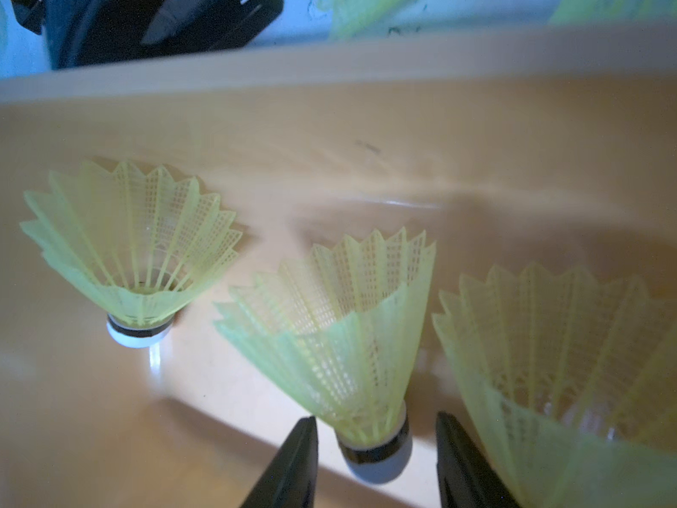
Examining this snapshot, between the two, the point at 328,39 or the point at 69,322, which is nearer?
the point at 328,39

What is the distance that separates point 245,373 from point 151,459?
0.223ft

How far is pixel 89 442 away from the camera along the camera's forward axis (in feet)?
0.487

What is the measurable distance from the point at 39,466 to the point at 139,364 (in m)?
0.048

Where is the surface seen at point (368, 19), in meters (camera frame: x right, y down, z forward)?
(0.012, -0.079, 0.105)

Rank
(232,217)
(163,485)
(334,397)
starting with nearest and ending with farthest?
(334,397) < (232,217) < (163,485)

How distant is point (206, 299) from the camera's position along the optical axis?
0.488ft

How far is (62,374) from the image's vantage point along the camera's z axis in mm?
142

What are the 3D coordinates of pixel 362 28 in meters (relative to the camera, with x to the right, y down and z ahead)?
(0.009, -0.077, 0.106)

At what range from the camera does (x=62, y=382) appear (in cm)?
14.2

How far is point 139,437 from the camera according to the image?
16.1 centimetres

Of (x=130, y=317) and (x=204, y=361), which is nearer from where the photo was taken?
(x=130, y=317)

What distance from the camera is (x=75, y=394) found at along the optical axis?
0.146 m

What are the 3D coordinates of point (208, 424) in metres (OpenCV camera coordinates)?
(-0.069, 0.087, 0.162)

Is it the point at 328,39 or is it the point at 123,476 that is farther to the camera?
the point at 123,476

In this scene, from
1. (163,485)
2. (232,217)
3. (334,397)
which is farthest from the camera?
(163,485)

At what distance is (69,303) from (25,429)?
51mm

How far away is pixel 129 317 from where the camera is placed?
133 millimetres

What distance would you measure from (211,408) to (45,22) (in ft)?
0.702

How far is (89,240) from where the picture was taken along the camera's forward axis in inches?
5.12

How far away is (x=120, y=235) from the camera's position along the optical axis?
134 millimetres

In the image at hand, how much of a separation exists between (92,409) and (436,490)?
16.5cm

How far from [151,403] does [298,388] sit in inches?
4.81
